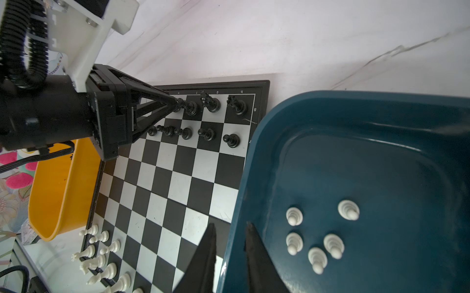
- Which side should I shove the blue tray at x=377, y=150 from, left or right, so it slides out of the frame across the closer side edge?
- Left.
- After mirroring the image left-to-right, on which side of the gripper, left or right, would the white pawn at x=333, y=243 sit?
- Left.
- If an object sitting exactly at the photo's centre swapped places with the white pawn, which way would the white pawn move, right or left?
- Left.
